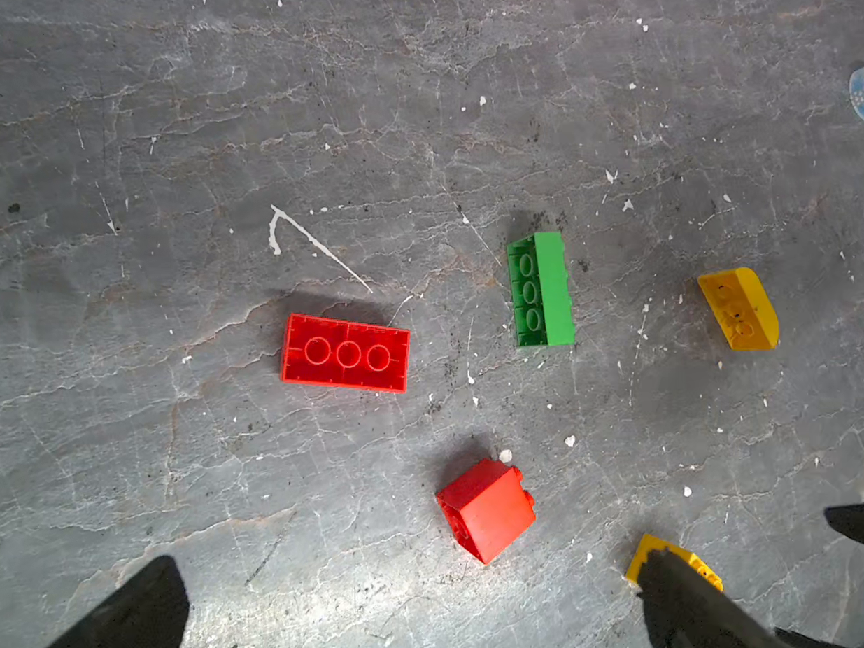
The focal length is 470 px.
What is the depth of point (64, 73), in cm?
22.2
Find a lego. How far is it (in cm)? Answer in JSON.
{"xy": [335, 352], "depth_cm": 23.7}
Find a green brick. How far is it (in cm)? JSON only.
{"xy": [540, 299], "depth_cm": 28.4}
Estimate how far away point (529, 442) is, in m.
0.30
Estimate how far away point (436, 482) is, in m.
0.28
